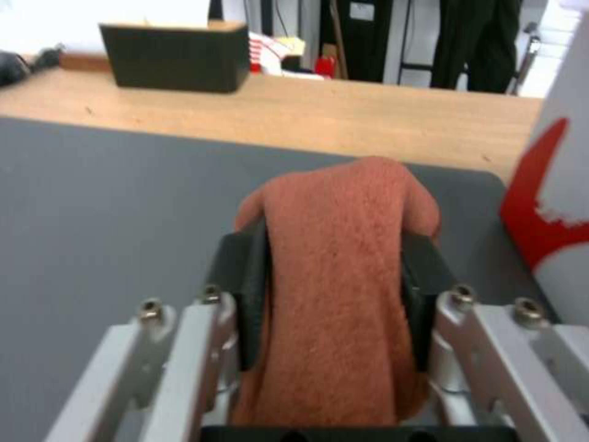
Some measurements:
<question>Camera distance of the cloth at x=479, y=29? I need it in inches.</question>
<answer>roughly 49.9 in</answer>
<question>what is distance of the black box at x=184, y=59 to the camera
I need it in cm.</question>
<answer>roughly 51.4 cm</answer>
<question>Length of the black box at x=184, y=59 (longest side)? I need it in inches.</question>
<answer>roughly 9.6 in</answer>
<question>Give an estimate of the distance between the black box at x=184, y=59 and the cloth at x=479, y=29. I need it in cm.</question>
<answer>roughly 129.8 cm</answer>
